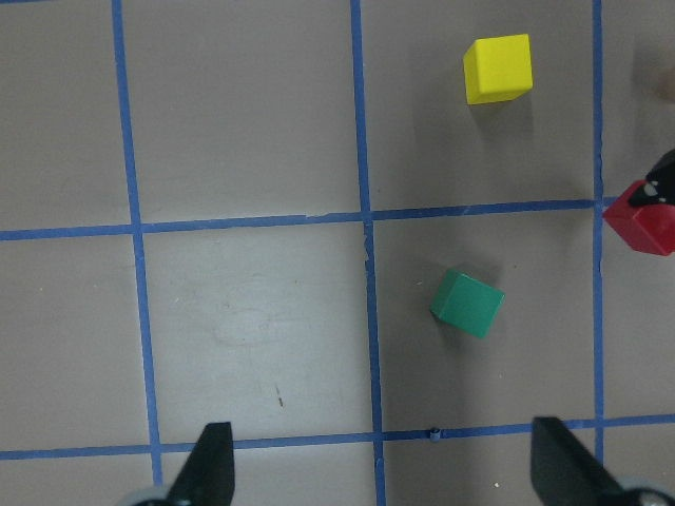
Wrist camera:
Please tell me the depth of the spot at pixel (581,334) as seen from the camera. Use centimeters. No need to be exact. 52 centimeters.
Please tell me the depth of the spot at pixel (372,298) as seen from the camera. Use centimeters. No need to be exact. 51 centimeters.
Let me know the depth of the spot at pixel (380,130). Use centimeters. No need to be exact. 50 centimeters.
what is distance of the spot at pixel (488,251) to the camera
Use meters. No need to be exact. 0.51 meters.
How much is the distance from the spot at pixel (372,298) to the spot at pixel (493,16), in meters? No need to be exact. 0.31 meters.
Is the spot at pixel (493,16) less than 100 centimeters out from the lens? Yes.
